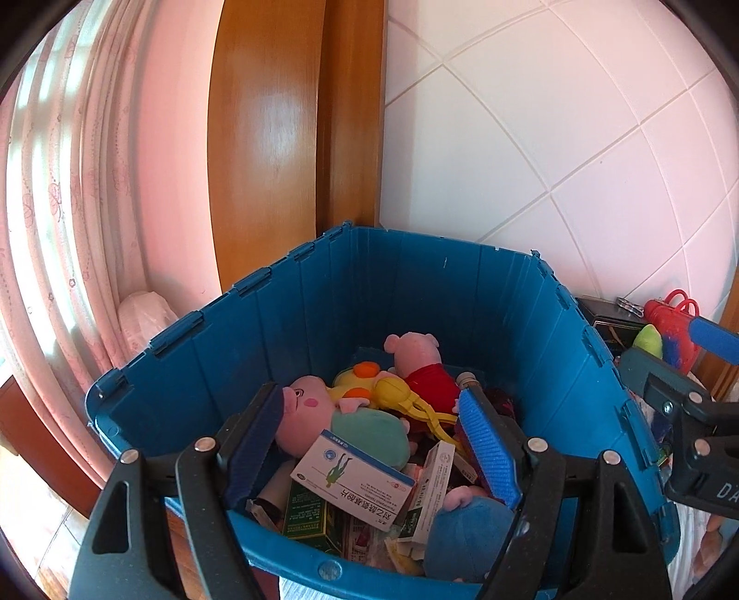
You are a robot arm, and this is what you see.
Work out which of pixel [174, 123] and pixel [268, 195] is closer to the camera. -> pixel [268, 195]
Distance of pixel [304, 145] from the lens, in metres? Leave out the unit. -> 0.450
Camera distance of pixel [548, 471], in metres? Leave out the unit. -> 0.061
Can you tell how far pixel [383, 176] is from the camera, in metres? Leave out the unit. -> 0.597
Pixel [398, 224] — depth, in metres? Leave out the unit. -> 0.645
